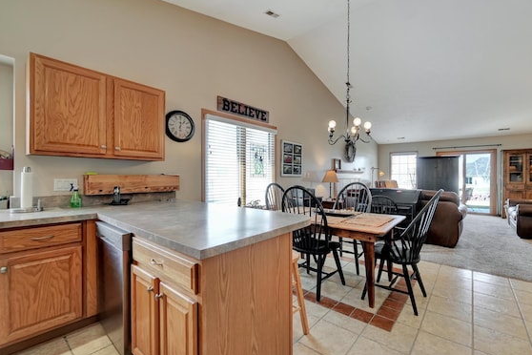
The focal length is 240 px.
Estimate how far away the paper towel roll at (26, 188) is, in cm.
184.1
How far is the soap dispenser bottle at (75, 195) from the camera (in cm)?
212.1
